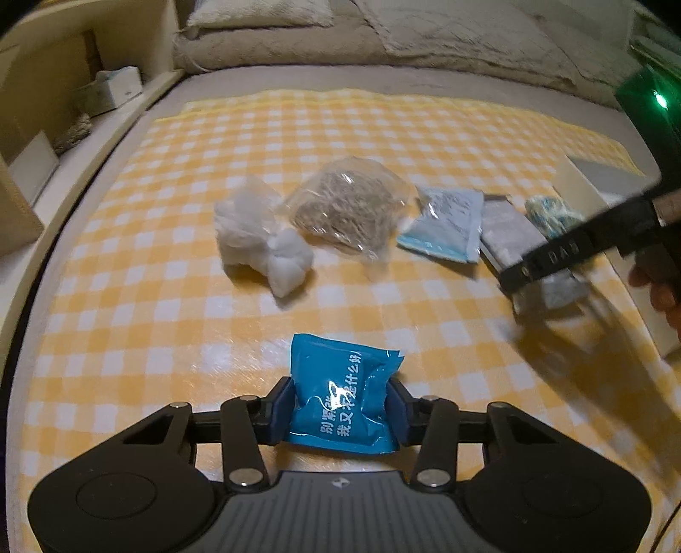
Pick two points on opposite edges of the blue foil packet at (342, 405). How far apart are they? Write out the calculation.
Physical span ≈ 5.3 cm
Edge pixels: (339, 450), (348, 343)
Apparent span = √((348 - 339)² + (450 - 343)²) = 107 px
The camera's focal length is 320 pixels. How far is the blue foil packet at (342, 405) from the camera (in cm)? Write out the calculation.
Depth = focal length · physical span / apparent span = 320 · 5.3 / 107 = 15.9 cm
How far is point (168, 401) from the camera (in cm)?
16.6
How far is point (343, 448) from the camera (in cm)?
13.8
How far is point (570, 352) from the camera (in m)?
0.201
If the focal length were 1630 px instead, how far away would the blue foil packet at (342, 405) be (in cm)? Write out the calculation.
Depth = focal length · physical span / apparent span = 1630 · 5.3 / 107 = 80.7 cm
